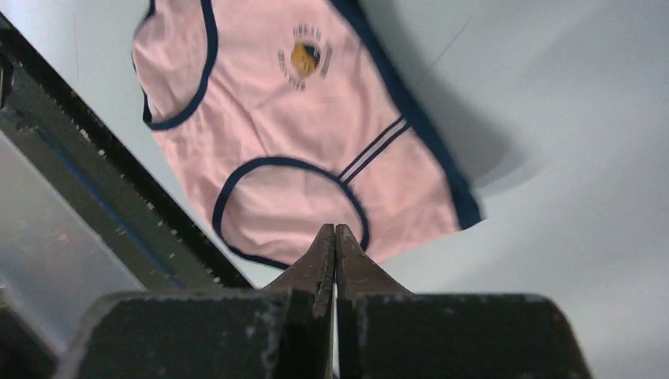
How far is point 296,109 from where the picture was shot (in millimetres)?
240

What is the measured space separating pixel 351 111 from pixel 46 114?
358mm

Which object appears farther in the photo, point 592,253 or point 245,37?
point 245,37

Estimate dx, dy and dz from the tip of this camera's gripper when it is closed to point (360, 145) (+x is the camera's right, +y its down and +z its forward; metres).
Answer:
(0.016, -0.048, 0.081)

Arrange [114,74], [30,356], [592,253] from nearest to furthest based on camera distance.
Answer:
[592,253], [114,74], [30,356]

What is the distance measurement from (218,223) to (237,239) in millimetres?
24

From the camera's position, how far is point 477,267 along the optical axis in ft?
0.753

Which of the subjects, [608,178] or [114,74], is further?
[114,74]

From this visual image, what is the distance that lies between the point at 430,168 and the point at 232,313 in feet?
0.648

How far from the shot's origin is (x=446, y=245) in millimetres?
233

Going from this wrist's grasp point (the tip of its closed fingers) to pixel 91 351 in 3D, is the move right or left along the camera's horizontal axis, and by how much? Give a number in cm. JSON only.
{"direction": "left", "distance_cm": 2.3}

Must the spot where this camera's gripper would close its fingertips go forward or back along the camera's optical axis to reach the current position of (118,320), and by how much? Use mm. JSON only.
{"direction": "back", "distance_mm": 116}

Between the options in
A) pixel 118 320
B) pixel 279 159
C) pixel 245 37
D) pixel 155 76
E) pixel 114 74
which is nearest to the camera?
pixel 118 320

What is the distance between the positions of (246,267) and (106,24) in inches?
9.63

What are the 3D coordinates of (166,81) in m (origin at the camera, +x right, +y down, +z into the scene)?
(-0.141, -0.091, 0.280)

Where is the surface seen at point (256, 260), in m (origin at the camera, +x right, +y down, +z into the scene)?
(-0.074, 0.063, 0.307)

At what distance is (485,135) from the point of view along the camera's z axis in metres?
0.196

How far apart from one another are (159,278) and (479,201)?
359 millimetres

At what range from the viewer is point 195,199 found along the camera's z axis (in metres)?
0.305

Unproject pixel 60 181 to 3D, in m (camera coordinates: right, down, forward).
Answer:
(-0.331, -0.012, 0.402)

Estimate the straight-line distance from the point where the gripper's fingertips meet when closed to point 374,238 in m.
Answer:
0.111

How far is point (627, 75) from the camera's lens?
0.160 meters

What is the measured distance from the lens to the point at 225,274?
0.348 metres

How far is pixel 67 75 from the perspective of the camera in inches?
13.00

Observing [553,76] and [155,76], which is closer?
[553,76]

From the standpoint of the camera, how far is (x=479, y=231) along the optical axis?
0.721ft
